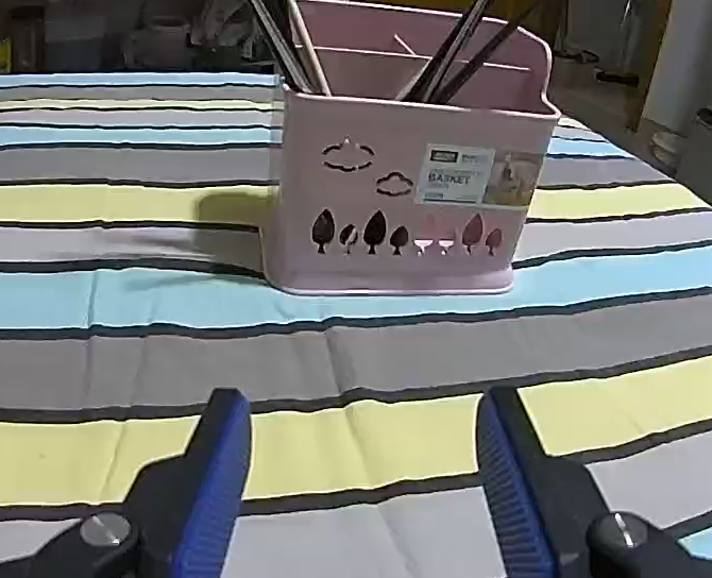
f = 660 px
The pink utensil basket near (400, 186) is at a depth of 328mm.
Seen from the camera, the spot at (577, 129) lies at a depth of 658mm.
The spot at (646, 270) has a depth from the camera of 411mm.
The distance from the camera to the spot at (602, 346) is 341mm.
